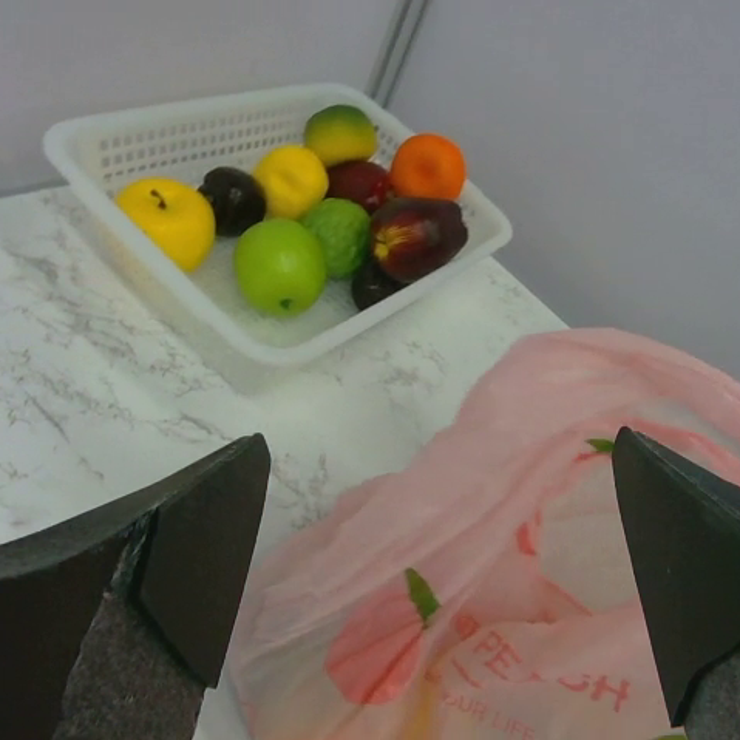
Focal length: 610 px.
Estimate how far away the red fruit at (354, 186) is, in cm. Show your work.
Real size ≈ 6.2 cm
Edges: (329, 186), (390, 186)
Size in pixels = 390 − 329 = 61 px
Distance from the camera = focal length × real size / size in pixels = 610 × 6.2 / 61 = 62.0 cm
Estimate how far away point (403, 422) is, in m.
0.54
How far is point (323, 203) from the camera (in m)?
0.57
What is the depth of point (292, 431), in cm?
49.0
